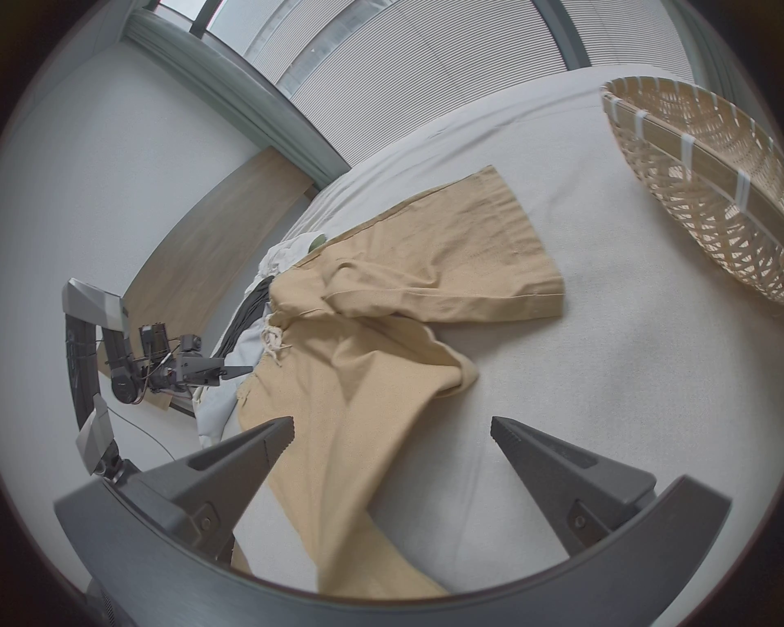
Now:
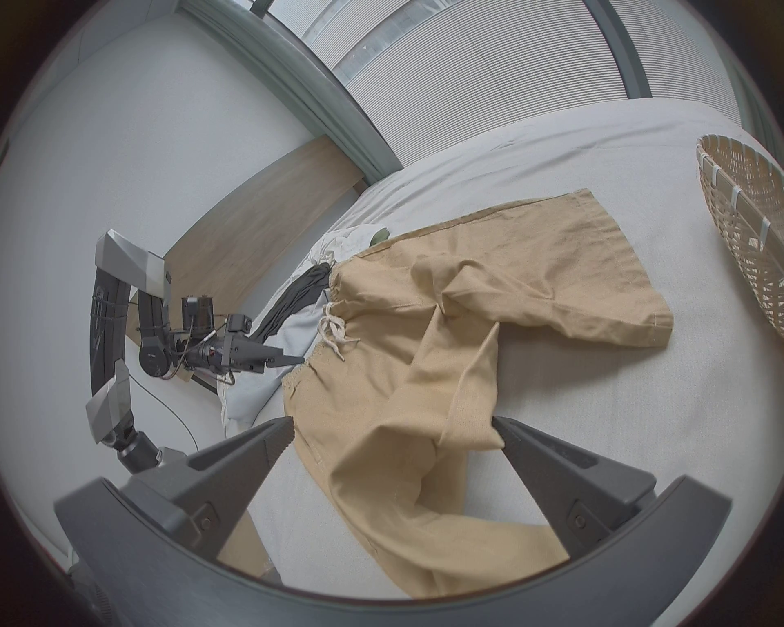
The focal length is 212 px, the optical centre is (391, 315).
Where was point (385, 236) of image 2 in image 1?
[322, 242]
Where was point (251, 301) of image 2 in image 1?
[215, 322]
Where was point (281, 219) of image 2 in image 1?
[235, 236]
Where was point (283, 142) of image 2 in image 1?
[230, 159]
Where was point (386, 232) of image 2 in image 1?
[323, 238]
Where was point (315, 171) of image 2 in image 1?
[263, 184]
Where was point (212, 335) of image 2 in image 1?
[168, 357]
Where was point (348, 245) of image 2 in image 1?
[290, 256]
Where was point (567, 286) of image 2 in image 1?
[455, 268]
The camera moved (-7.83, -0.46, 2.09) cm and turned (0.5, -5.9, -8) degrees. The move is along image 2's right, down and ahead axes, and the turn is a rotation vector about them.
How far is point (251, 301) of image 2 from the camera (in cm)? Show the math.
Match in image 1: (215, 322)
Lens distortion: too large to triangulate
Depth by eye ~ 86.5 cm
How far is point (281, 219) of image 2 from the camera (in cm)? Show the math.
Match in image 1: (235, 236)
Lens distortion: too large to triangulate
Depth by eye ~ 92.2 cm
